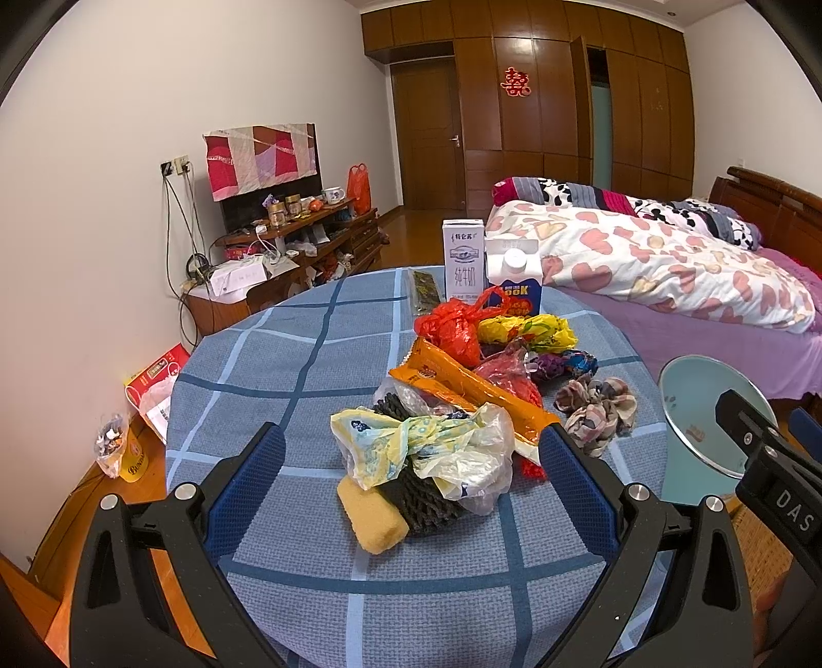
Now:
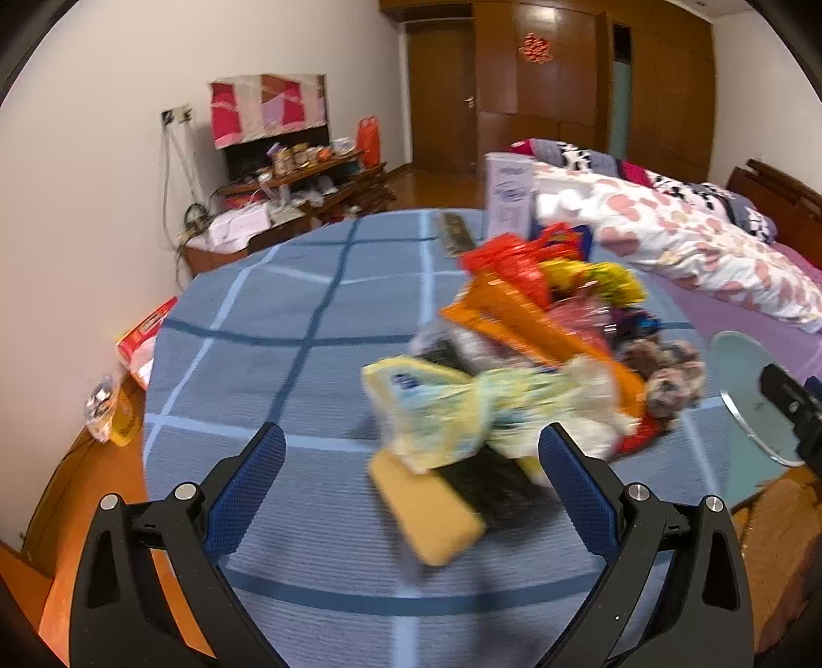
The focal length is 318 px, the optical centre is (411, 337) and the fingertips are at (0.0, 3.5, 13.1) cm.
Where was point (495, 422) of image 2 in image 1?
[412, 454]
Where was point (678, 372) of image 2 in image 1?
[597, 409]
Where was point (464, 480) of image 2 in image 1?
[398, 496]
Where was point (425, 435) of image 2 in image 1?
[369, 464]
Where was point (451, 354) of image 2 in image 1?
[396, 405]
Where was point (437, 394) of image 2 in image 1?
[378, 434]
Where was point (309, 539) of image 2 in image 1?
[292, 538]
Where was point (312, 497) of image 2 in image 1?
[296, 509]
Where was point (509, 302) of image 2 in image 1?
[442, 361]
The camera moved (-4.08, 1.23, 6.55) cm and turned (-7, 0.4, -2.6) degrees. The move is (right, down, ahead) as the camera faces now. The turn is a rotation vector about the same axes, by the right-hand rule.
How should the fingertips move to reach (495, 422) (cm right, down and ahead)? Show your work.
Same point in image 1: (412, 454)
Lens distortion: small
Corrected for the turn = (412, 454) rotated by (7, -0.4, 2.6) degrees = (406, 411)
Disparity in x = 406 − 495 = -89 px
Pixels from centre = 406 − 411 = -5 px
Depth = (focal length × move right − pixels from centre × move ahead) / disparity = (318 × (-4.08) − (-5) × 6.55) / (-89) = (-1297.44 − (-32.75)) / (-89) = -1264.69 / (-89) = 14.2 cm
Right of the camera ≈ 4.0 cm
Down from the camera ≈ 4.0 cm
Offset = (right, down, depth) − fingertips = (4.0, 4.0, 14.2) − (0.0, 3.5, 13.1) = (4.0, 0.5, 1.1) cm
Between the fingers? maybe
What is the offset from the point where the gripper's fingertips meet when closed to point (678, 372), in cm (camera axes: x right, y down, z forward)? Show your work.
Same point in image 1: (597, 409)
Lens distortion: too large to triangulate
Depth by eye ≈ 16.5 cm
Right of the camera ≈ 19.0 cm
Down from the camera ≈ 2.5 cm
Offset = (right, down, depth) − fingertips = (19.0, 2.5, 16.5) − (0.0, 3.5, 13.1) = (19.0, -1.0, 3.4) cm
Between the fingers? no
